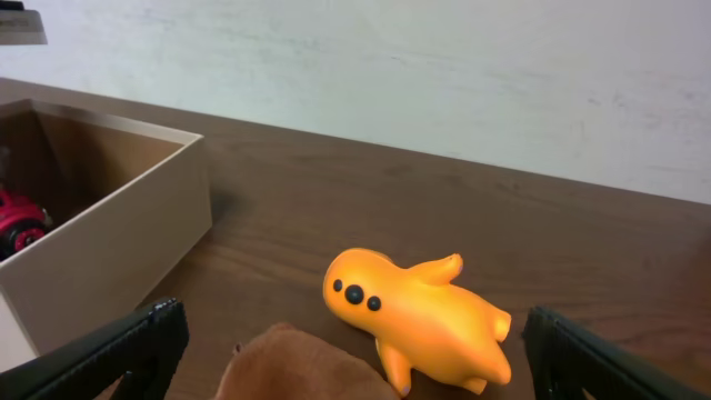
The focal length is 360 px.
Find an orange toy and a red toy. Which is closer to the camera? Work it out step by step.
Orange toy: pixel (436, 326), depth ≈ 23.6 cm
Red toy: pixel (26, 221), depth ≈ 29.7 cm
Compare the depths: 23.6 < 29.7
Closer to the camera: orange toy
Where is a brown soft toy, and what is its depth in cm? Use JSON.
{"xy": [287, 367], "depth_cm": 19.3}
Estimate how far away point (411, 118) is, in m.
0.59
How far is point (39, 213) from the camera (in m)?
0.31
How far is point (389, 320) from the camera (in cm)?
25.0
